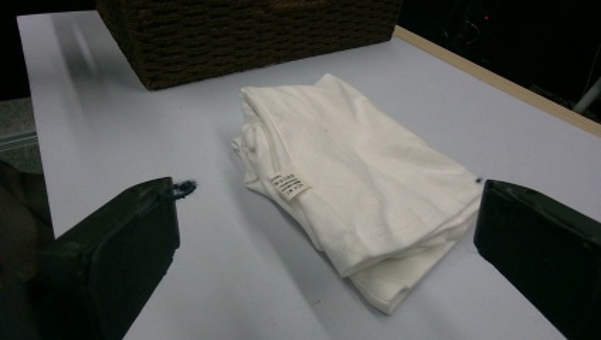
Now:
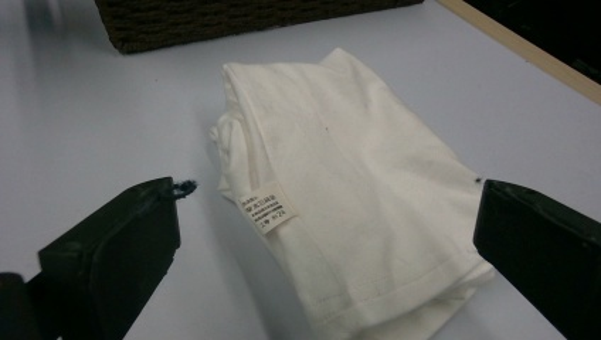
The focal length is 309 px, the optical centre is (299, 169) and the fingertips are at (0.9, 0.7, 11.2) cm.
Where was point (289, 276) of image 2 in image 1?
[311, 228]
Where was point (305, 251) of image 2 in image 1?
[321, 209]
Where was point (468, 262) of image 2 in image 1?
[444, 216]
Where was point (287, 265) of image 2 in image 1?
[308, 220]
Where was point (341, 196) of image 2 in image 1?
[343, 173]
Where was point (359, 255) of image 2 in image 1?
[361, 210]
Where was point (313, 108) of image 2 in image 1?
[314, 116]
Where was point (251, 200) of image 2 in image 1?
[277, 177]
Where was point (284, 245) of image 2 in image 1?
[304, 207]
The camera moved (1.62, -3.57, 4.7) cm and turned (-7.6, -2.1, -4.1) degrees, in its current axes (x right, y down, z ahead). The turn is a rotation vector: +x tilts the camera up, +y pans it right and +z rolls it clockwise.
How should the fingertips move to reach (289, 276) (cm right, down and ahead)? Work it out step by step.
In image 1: (311, 228)
Lens distortion: small
With the camera's turn undone = (311, 228) rotated by (7.6, 2.1, 4.1) degrees = (319, 188)
Shift in y = 188 - 276 = -88 px
Pixels from centre = 188 - 169 = 19 px
Depth = (focal length × move down - pixels from centre × move ahead) / shift = (309 × (-3.57) - 19 × 4.7) / (-88) = (-1103.13 - 89.3) / (-88) = -1192.43 / (-88) = 13.6 cm
Right of the camera = (x - centre x) × depth / focal length = (289 - 299) × 13.6 / 309 = -0.4 cm
Down from the camera = (y - centre y) × depth / focal length = (276 - 169) × 13.6 / 309 = 4.7 cm
From the fingertips = (right, down, depth) - fingertips = (-0.4, 4.7, 13.6) - (0.9, 0.7, 11.2) = (-1.3, 4.0, 2.4) cm
Between the fingers? no
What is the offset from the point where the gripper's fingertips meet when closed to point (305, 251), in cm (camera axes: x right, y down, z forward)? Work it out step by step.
In image 1: (321, 209)
Lens distortion: small
With the camera's turn undone = (321, 209) rotated by (7.6, 2.1, 4.1) degrees = (331, 170)
Shift in y = 170 - 251 = -81 px
Pixels from centre = 170 - 169 = 1 px
Depth = (focal length × move down - pixels from centre × move ahead) / shift = (309 × (-3.57) - 1 × 4.7) / (-81) = (-1103.13 - 4.7) / (-81) = -1107.83 / (-81) = 13.7 cm
Right of the camera = (x - centre x) × depth / focal length = (305 - 299) × 13.7 / 309 = 0.3 cm
Down from the camera = (y - centre y) × depth / focal length = (251 - 169) × 13.7 / 309 = 3.6 cm
From the fingertips = (right, down, depth) - fingertips = (0.3, 3.6, 13.7) - (0.9, 0.7, 11.2) = (-0.6, 2.9, 2.5) cm
Between the fingers? no
